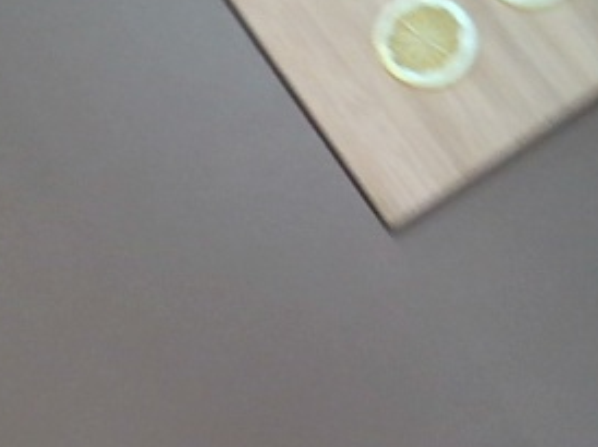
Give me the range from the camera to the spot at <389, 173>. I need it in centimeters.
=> I'd say 54.1 centimeters.
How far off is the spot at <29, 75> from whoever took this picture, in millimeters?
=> It's roughly 570 millimeters from the lens.
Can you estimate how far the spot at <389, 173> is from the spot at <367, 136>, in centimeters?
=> Just about 2.7 centimeters.
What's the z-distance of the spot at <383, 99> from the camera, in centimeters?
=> About 54.8 centimeters from the camera.
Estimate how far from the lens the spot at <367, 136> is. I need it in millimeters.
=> Approximately 545 millimeters.
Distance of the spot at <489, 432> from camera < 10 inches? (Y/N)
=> N.
